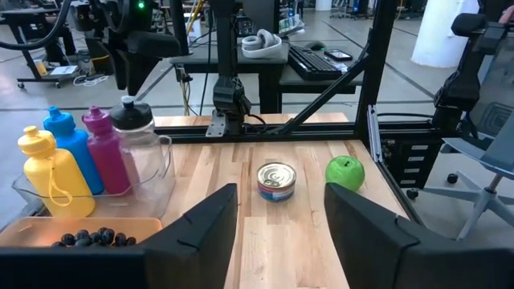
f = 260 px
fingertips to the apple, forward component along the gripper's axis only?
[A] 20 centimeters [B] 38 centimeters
B
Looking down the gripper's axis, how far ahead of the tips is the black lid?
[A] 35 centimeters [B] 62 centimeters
A
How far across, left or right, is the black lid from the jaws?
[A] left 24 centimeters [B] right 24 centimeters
A
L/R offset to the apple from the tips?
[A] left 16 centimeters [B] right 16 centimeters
B
